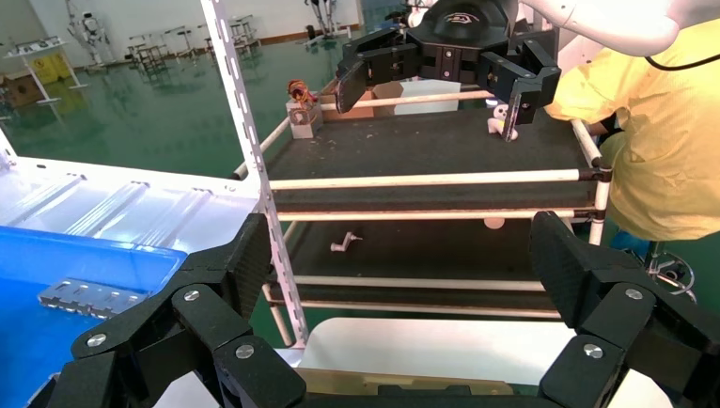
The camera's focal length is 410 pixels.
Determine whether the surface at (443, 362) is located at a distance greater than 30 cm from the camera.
Yes.
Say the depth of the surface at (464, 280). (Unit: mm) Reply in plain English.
The distance between the lens and the surface at (464, 280) is 1355 mm.
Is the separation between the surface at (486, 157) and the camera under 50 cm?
No.
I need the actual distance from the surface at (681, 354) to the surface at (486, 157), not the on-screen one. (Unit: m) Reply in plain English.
From the surface at (681, 354) to the surface at (486, 157) it is 1.227 m.
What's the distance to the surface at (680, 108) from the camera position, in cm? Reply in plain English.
Relative to the camera, the surface at (680, 108) sits at a depth of 112.3 cm.
